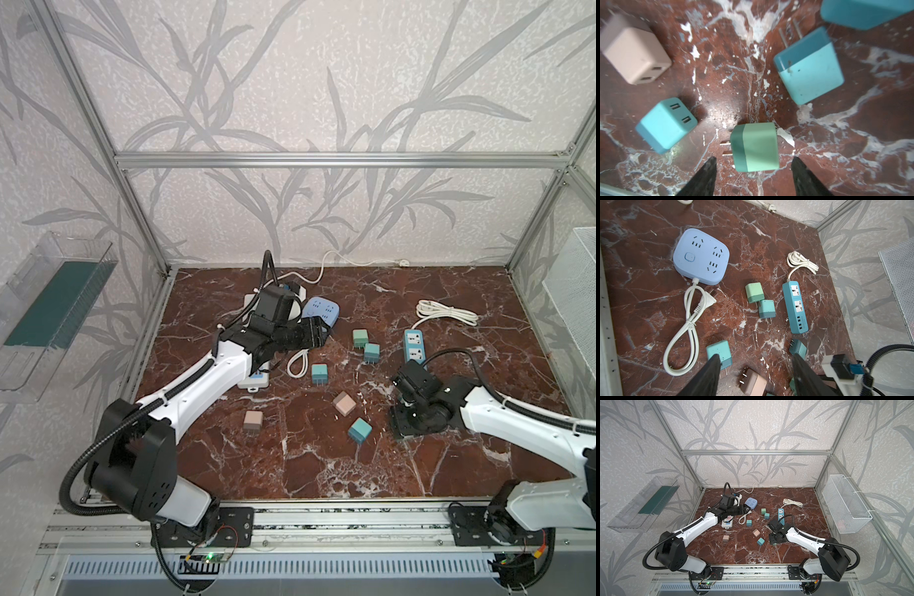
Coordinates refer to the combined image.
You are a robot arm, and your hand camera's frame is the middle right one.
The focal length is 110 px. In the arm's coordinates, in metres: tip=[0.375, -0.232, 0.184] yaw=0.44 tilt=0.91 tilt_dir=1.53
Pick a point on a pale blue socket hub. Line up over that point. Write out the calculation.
Pale blue socket hub: at (700, 256)
Going straight down, the gripper lands at: (716, 347)
Error right in the image ≈ -0.053 m
Error up in the image ≈ 0.167 m
Image right, in the arm's axes = (cos(yaw), sin(yaw)) = (cos(0.44), sin(0.44)) = (0.905, 0.426)
Image up, in the arm's axes = (-sin(yaw), cos(yaw)) = (-0.426, 0.905)
Move = error right * image right + error up * image up = -0.053 * (0.905, 0.426) + 0.167 * (-0.426, 0.905) = (-0.119, 0.129) m
Target = tip + move = (0.375, -0.232) + (-0.119, 0.129) = (0.256, -0.103) m
Distance to move = sqrt((-0.119)^2 + 0.129^2) = 0.176 m
Lined up before the move (within 0.02 m)? 0.176 >= 0.02, so no
